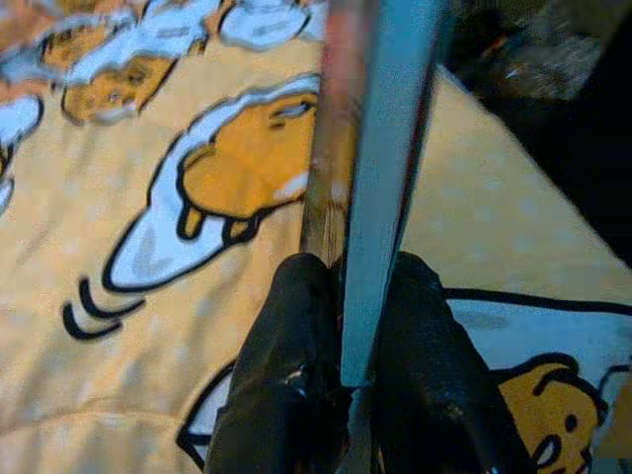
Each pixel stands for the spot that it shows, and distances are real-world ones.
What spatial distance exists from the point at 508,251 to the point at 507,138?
97mm

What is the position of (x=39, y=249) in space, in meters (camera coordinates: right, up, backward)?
(-0.184, -0.010, -0.269)

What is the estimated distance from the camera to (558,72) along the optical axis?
88.6cm

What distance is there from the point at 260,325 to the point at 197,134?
277 mm

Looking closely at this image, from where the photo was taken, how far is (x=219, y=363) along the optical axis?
0.21 metres

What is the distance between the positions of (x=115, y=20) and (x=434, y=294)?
24.75 inches

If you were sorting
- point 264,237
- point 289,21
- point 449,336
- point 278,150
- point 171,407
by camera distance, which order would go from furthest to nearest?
point 289,21
point 278,150
point 264,237
point 171,407
point 449,336

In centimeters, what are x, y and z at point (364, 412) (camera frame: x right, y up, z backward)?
(0.9, -3.2, -7.2)

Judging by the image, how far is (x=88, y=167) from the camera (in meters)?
0.32

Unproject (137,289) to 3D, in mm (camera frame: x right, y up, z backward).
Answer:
(-104, -33, -235)

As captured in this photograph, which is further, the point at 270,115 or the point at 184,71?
the point at 184,71

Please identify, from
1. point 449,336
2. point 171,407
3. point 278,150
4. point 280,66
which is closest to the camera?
point 449,336

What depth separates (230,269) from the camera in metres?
0.24

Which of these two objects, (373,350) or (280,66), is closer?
(373,350)

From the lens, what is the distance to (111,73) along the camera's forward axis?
43.0cm

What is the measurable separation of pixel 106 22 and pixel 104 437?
0.55 meters

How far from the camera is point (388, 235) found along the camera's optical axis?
0.06 meters

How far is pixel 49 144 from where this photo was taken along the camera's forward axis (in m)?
0.36

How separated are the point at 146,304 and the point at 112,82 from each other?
0.29m

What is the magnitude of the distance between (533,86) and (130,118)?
2.890ft

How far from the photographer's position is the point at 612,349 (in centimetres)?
21.1

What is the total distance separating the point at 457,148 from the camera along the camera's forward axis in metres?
0.27

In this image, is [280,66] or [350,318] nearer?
[350,318]
